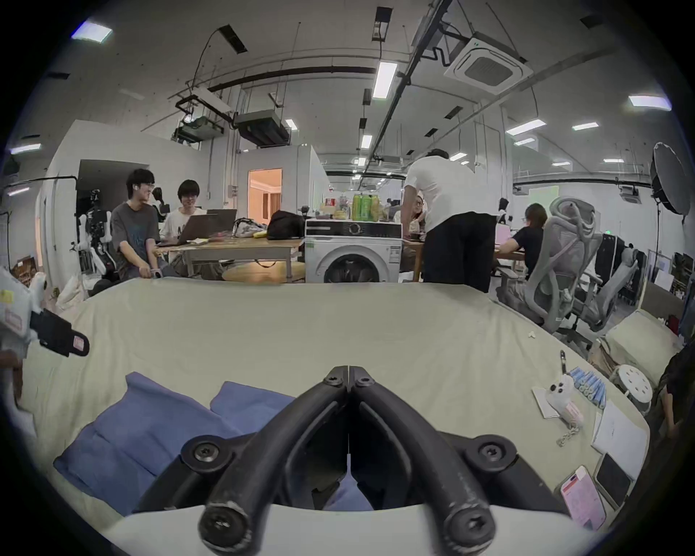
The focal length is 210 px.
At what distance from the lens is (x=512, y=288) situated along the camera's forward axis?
102.2 cm

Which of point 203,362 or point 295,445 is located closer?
point 295,445

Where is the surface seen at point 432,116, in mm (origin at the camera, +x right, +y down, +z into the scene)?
(3034, -5775, 5417)

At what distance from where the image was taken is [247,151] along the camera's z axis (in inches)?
197.91

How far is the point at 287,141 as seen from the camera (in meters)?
5.106

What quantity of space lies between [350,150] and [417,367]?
8.340 meters

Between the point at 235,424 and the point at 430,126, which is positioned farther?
the point at 430,126

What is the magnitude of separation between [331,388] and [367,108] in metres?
7.894

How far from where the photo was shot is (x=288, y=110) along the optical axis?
5132mm

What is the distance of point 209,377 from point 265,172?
21.505 ft

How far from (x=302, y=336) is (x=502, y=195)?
6.783 metres

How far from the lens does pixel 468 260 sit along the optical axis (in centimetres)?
95.3

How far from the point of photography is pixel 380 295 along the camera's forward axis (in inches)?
31.32

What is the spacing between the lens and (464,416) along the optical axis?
0.822 ft

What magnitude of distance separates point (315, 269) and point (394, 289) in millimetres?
551

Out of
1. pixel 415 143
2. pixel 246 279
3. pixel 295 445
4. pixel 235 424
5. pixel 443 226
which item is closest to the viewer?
pixel 295 445

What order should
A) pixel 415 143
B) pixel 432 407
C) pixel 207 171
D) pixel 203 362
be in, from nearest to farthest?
pixel 432 407 < pixel 203 362 < pixel 207 171 < pixel 415 143

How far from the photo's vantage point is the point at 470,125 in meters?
4.576

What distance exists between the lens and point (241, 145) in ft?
16.472

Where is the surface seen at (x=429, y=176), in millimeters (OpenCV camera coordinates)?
(473, -583, 1031)

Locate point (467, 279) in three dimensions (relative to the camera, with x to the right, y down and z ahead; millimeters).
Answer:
(638, 9, 977)

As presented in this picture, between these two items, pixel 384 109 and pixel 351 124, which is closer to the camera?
pixel 384 109

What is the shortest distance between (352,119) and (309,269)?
736.1cm
